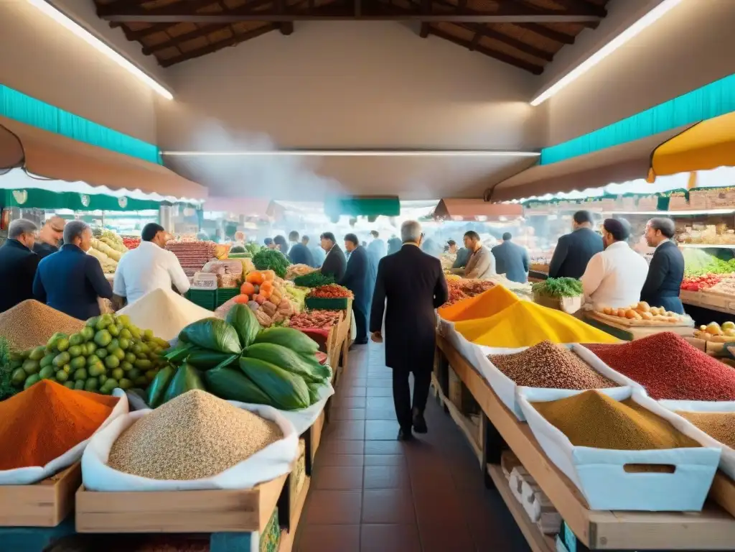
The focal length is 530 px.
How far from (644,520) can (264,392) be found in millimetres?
1323

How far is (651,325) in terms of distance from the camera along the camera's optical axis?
4.01 metres

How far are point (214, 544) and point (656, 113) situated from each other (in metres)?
7.72

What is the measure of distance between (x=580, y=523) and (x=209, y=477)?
3.55 feet

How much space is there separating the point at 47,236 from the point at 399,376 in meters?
3.90

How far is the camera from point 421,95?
35.5 feet

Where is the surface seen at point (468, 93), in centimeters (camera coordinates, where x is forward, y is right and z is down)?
(1084, 207, -374)

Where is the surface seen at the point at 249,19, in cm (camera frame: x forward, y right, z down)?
(783, -175, -380)

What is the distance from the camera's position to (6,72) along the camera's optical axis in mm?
6250

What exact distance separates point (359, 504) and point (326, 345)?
1.10 m

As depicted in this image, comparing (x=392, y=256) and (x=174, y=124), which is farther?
(x=174, y=124)

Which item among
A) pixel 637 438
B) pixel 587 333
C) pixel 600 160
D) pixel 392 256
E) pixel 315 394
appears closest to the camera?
pixel 637 438

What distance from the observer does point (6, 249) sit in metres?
4.46

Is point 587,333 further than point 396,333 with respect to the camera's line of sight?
No

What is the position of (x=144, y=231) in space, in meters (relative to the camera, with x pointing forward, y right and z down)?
(4.77, -2.01, -0.41)

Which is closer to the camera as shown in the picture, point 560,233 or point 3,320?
point 3,320

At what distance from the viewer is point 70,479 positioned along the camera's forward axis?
1.49 metres

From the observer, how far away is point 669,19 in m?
6.78

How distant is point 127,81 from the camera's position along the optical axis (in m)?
9.65

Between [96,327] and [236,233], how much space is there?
9.77m

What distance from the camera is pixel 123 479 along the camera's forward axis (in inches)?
55.8

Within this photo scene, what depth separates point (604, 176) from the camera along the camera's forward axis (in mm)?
5434

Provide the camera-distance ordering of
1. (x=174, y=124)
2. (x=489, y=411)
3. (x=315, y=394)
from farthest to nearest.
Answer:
1. (x=174, y=124)
2. (x=489, y=411)
3. (x=315, y=394)
